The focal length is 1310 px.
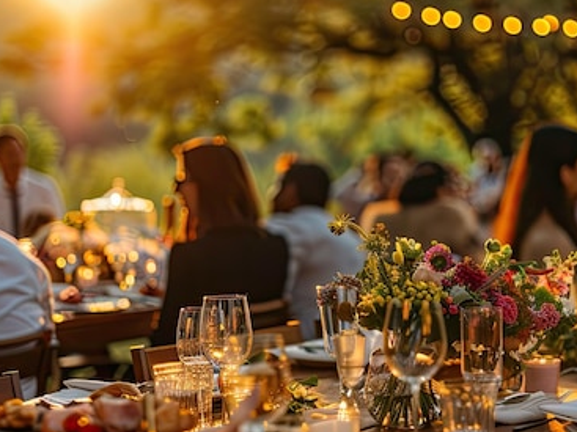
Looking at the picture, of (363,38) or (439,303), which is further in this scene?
(363,38)

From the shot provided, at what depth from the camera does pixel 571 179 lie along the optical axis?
5464 mm

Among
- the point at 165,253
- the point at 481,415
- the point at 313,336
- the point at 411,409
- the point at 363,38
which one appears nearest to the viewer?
the point at 481,415

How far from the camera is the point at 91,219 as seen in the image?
6016 mm

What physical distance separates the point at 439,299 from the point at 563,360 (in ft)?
2.85

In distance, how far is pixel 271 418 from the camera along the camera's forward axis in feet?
6.13

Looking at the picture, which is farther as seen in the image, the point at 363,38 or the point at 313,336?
the point at 363,38

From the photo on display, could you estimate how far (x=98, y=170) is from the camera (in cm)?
2316

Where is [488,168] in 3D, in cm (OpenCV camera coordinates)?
(191, -45, 1243)

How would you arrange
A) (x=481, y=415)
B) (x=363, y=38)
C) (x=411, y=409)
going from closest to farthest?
(x=481, y=415), (x=411, y=409), (x=363, y=38)

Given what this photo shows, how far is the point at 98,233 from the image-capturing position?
6.00 metres

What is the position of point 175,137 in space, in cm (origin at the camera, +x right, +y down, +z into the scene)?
(-122, -85, 1417)

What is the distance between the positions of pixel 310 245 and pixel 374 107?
10185 millimetres

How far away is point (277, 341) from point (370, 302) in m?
0.46

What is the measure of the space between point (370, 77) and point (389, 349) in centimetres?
1226

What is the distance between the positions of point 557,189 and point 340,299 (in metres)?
3.05

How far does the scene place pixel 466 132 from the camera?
12.2m

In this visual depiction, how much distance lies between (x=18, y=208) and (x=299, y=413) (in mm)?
5736

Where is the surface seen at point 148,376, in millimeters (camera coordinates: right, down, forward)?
(-346, 398, 3259)

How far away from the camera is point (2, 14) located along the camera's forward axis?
33292 mm

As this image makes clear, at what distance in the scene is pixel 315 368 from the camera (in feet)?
11.4

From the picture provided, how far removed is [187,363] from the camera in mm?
2606

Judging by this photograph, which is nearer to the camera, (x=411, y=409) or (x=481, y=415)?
(x=481, y=415)
